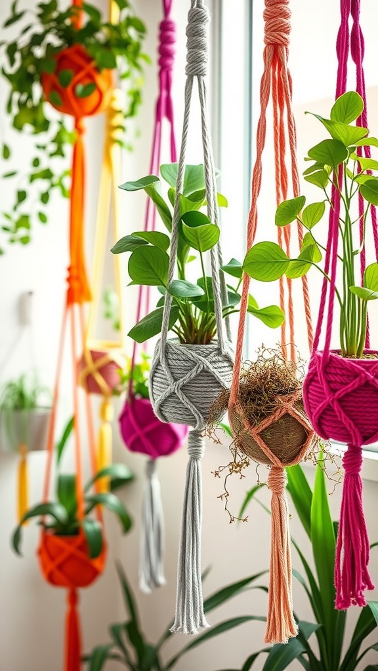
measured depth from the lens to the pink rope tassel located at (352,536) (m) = 1.40
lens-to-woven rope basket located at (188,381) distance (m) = 1.52
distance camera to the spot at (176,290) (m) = 1.48
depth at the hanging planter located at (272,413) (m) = 1.45
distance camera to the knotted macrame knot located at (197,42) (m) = 1.54
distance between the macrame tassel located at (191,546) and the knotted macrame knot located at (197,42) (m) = 0.76
